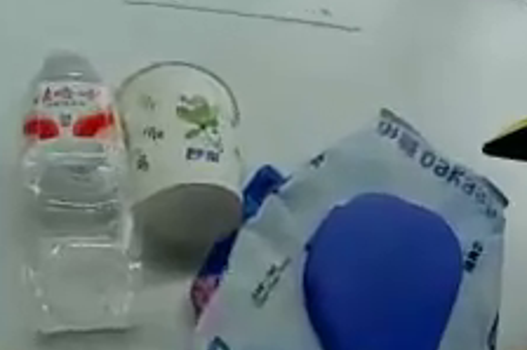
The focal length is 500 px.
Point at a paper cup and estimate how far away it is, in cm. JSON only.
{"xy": [182, 146], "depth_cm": 22.8}
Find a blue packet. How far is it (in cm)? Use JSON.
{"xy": [358, 304], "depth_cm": 18.9}
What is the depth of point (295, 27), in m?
0.547
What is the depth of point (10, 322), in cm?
18.3
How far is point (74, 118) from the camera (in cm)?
21.6
